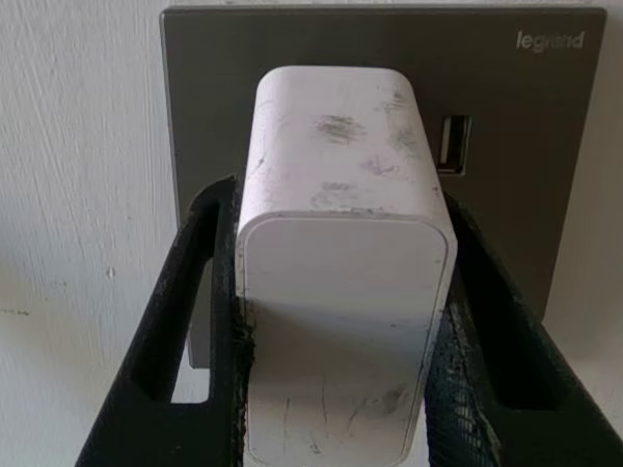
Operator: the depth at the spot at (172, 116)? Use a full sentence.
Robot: Seen from the camera, the spot at (172, 116) lies at a depth of 5.4 inches.
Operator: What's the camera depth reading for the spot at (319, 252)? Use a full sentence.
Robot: From the lens, the spot at (319, 252) is about 3.6 inches away.
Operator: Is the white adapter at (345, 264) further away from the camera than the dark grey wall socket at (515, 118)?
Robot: No
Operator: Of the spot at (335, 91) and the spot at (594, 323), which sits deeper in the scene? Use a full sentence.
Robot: In this photo, of the spot at (335, 91) and the spot at (594, 323), the more distant one is the spot at (594, 323).
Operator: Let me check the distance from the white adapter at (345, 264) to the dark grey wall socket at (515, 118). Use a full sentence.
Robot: As the crow flies, the white adapter at (345, 264) to the dark grey wall socket at (515, 118) is 2.5 inches.
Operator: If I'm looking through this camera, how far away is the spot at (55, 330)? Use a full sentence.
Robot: The spot at (55, 330) is at a depth of 6.7 inches.
